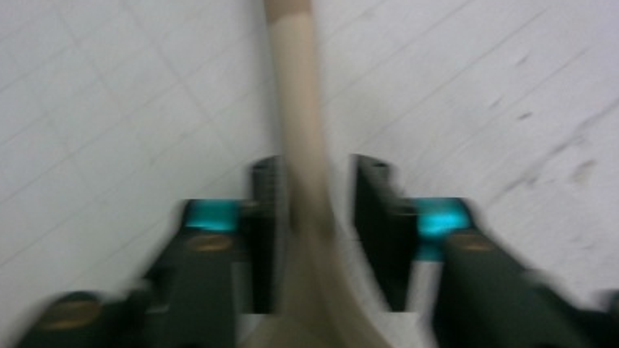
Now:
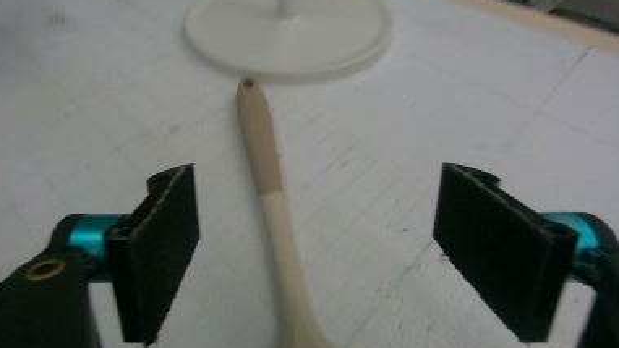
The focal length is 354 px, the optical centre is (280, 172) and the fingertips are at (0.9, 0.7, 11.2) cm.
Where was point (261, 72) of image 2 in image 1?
out of view
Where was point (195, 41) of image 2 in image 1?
out of view
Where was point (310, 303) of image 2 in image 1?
[333, 216]
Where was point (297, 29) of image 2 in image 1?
out of view
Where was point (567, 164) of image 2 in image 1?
out of view
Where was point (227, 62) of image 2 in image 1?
out of view
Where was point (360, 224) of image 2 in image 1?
[449, 94]
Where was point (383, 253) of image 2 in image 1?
[476, 150]
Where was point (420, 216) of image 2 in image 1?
[560, 92]
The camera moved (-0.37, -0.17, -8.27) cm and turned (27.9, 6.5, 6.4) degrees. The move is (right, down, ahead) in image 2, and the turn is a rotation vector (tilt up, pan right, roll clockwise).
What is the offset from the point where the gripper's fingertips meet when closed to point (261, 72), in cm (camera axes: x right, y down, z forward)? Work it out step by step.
Match in image 1: out of view, so can't triangulate
Depth ~ 29.1 cm
Right of the camera = (x - centre x) * depth / focal length = (261 - 280) * 29.1 / 354 = -1.6 cm
Down from the camera = (y - centre y) * depth / focal length = (72 - 172) * 29.1 / 354 = -8.2 cm
From the fingertips = (right, down, depth) - fingertips = (-1.6, -8.2, 29.1) - (0.9, 0.7, 11.2) = (-2.5, -8.9, 17.9) cm
Would the fingertips close on that exact spot? no
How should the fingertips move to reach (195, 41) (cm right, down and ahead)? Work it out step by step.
Match in image 1: out of view, so can't triangulate
Depth ~ 32.3 cm
Right of the camera ~ -7.8 cm
Down from the camera ~ -12.1 cm
From the fingertips = (right, down, depth) - fingertips = (-7.8, -12.1, 32.3) - (0.9, 0.7, 11.2) = (-8.7, -12.8, 21.1) cm
Would the fingertips close on that exact spot? no
